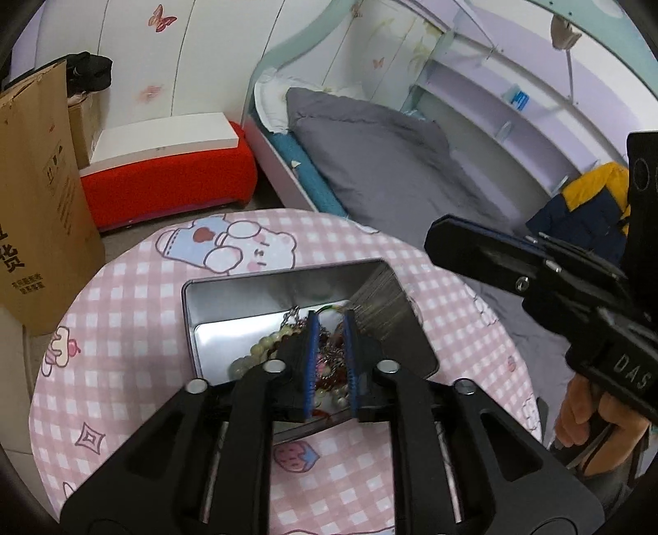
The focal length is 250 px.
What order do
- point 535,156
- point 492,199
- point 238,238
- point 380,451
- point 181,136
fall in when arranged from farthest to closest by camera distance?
point 492,199, point 535,156, point 181,136, point 238,238, point 380,451

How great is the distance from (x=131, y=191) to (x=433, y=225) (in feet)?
3.414

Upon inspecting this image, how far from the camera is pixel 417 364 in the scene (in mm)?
157

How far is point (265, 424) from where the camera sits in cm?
5.3

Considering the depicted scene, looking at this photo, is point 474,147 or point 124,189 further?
point 474,147

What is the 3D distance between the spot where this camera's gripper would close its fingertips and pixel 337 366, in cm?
6.9

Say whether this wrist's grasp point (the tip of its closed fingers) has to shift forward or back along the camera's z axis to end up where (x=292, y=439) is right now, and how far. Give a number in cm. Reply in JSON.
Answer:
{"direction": "back", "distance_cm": 3.5}

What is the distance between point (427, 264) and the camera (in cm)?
31.6

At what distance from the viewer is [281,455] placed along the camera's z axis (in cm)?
13.1

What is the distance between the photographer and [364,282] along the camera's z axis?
0.674 feet

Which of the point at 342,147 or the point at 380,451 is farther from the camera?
the point at 342,147

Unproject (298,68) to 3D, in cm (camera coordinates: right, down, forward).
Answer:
(-16.0, -93.5, 103.1)

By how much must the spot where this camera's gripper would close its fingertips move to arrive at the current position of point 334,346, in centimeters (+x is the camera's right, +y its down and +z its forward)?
(0.4, 3.7, 5.7)

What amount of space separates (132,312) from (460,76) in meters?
1.881

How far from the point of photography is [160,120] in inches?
32.97

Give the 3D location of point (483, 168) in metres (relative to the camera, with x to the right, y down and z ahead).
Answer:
(0.953, -0.530, 1.323)

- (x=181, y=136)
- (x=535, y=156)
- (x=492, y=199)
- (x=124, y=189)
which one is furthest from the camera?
(x=492, y=199)

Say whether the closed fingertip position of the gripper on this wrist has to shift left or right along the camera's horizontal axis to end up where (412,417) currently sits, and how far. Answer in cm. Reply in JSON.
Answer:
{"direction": "right", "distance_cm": 2.2}

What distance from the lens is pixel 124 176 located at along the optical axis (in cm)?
66.3

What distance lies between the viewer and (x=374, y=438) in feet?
0.521

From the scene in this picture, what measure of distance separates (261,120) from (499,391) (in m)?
1.149

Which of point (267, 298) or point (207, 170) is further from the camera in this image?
point (207, 170)

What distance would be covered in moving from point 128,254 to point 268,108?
1016 mm

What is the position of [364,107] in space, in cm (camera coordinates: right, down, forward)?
(16.4, -71.1, 109.2)

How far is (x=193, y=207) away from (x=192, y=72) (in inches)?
24.54

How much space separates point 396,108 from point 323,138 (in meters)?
1.056

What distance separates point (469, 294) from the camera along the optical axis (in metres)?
0.311
